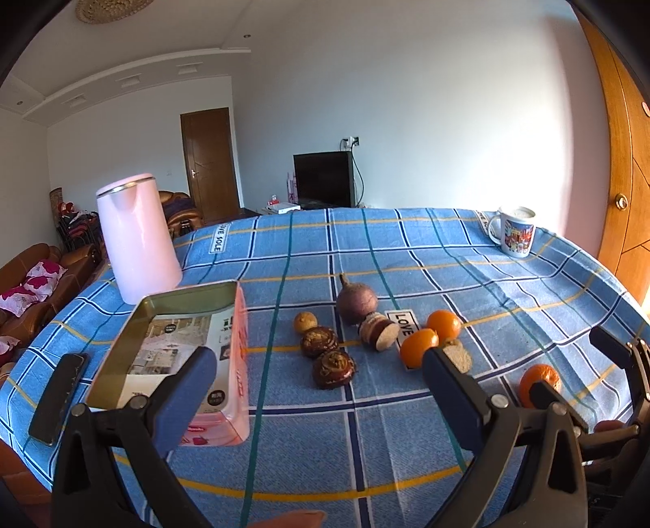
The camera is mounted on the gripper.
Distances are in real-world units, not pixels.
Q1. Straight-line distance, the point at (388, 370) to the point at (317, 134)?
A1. approximately 226.9 centimetres

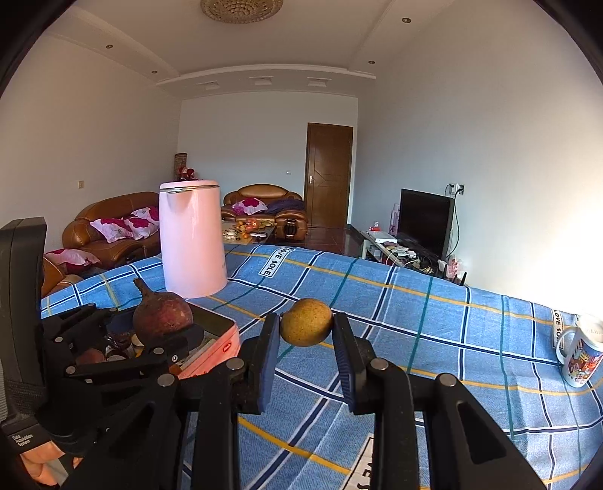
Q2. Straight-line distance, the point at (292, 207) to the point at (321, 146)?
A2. approximately 148.4 centimetres

